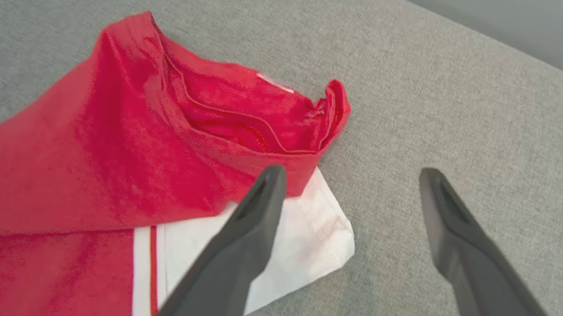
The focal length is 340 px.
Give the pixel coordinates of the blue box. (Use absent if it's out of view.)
absent
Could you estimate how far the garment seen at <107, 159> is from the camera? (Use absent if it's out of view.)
20.8cm
